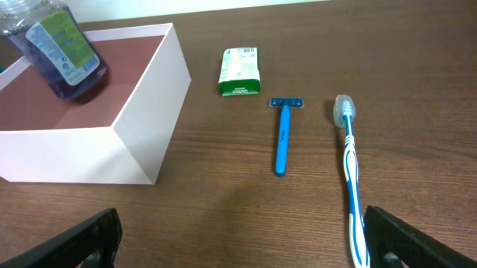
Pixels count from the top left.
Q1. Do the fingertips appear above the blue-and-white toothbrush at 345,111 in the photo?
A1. No.

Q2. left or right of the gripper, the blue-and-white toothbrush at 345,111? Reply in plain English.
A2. With respect to the fingers, the blue-and-white toothbrush at 345,111 is located on the right.

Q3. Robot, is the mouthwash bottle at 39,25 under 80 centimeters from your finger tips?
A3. Yes

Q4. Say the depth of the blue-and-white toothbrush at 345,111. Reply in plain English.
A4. From where the picture was taken, the blue-and-white toothbrush at 345,111 is about 26.8 centimeters away.

